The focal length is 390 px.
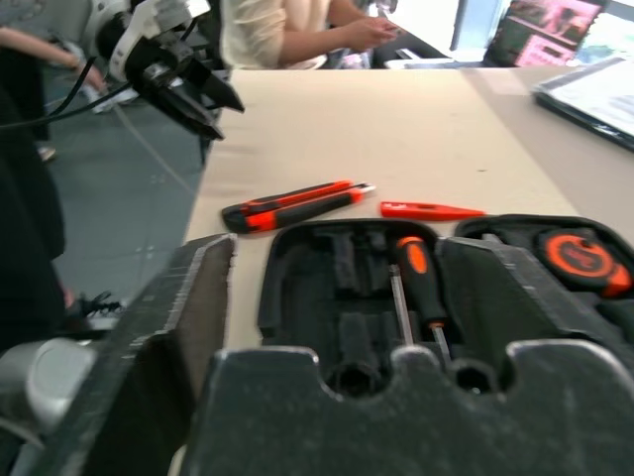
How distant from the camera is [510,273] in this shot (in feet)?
0.235

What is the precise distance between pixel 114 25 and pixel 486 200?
1.290 ft

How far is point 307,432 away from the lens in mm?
47

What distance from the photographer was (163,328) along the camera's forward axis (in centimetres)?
6.4

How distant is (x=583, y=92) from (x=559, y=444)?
0.657 m

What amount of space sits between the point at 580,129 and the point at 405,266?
0.395 meters

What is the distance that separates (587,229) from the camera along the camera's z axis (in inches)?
12.50

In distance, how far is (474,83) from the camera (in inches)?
24.98

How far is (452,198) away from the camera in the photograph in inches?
15.80

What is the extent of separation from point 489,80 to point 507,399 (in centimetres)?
71.0

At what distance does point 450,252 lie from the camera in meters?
0.100

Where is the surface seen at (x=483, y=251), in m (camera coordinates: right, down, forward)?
(0.035, 0.003, 0.081)

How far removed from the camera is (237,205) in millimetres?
362

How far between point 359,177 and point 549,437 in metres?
0.393

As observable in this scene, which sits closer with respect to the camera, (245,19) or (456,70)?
(456,70)

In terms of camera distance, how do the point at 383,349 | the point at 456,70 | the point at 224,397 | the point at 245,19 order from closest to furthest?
the point at 224,397
the point at 383,349
the point at 456,70
the point at 245,19

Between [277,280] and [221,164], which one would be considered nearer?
[277,280]

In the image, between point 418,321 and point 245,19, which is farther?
point 245,19

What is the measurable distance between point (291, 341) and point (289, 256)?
7.8cm

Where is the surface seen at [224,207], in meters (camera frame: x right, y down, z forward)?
(-0.087, -0.028, 0.386)

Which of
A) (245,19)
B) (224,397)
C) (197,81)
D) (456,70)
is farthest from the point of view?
(245,19)

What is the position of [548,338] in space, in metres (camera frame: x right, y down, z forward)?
(0.038, 0.016, 0.063)

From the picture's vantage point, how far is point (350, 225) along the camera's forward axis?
323mm
